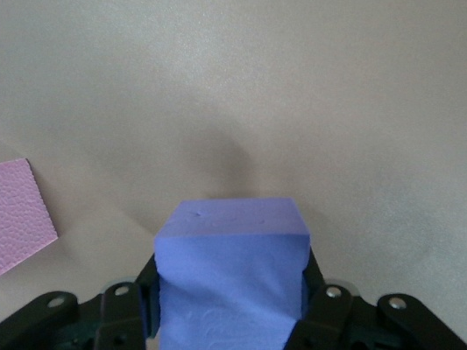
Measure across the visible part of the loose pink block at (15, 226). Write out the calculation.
True span: about 6.7 cm
Edge pixels: (15, 160), (15, 265)
Span in pixels = 265 - 160 = 105 px
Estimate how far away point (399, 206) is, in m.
0.225
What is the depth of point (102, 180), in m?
0.229
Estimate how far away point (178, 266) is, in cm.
13.2
